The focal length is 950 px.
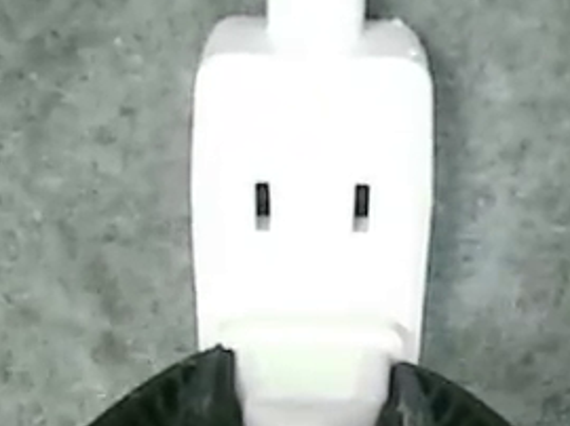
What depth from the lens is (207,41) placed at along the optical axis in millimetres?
115

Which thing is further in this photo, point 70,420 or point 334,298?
point 70,420

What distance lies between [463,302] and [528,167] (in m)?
0.020

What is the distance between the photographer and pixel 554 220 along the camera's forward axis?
11.8cm

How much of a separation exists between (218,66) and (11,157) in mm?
31

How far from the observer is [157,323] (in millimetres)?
133

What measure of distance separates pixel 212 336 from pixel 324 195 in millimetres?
25

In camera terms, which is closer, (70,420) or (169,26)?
(169,26)

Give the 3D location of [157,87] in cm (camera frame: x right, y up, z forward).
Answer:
(-1.5, 1.5, 11.8)

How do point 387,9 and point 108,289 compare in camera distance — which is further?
point 108,289

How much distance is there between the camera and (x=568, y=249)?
11.9cm

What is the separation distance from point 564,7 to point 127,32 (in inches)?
2.01

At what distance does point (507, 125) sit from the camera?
11.4cm

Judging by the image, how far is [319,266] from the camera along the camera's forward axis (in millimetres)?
121

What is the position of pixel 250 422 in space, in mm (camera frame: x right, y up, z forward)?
(-4, -27, 124)

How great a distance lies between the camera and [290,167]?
11.8 cm

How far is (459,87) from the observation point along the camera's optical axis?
113 millimetres

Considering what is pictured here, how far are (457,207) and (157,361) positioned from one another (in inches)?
1.90

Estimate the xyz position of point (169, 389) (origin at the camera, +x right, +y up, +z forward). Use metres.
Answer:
(-0.014, -0.022, 0.118)

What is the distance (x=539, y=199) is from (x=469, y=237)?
10mm

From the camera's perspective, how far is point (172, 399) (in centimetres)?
11.7
